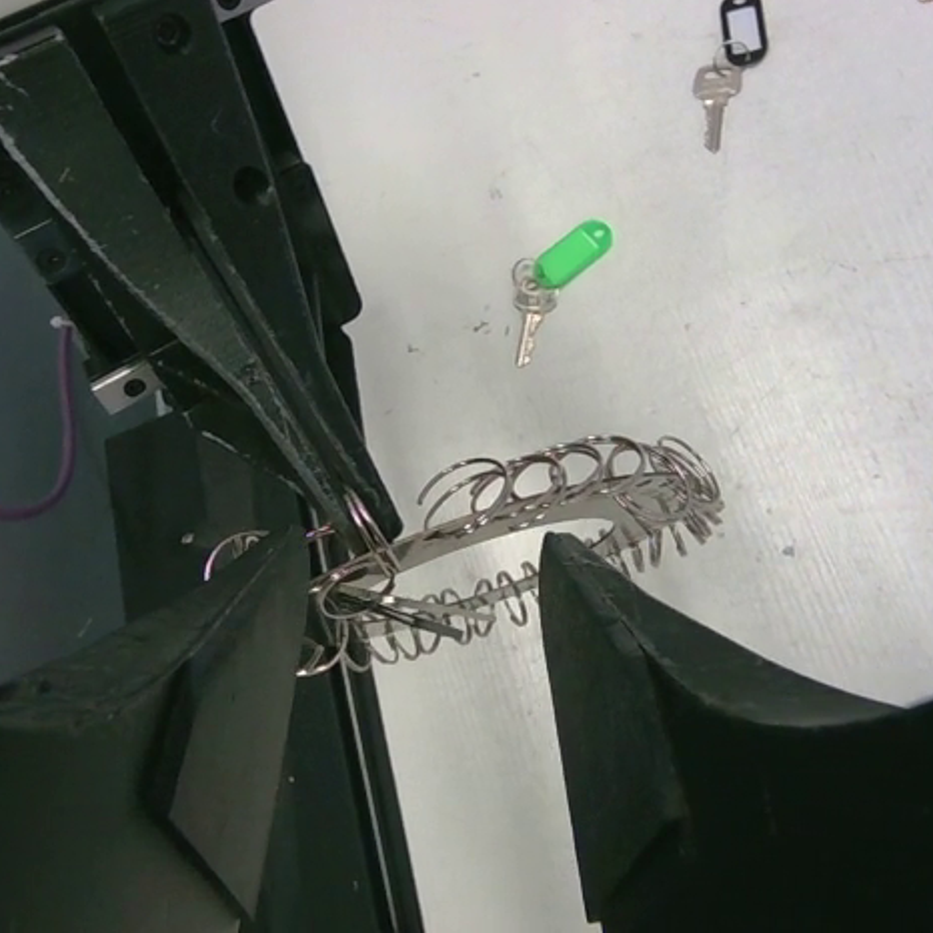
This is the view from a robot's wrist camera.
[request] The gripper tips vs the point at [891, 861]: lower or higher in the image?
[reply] higher
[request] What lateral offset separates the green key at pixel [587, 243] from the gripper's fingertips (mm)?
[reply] right 85mm
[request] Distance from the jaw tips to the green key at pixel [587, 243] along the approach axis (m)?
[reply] 0.285m
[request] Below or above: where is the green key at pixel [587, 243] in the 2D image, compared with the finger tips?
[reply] above
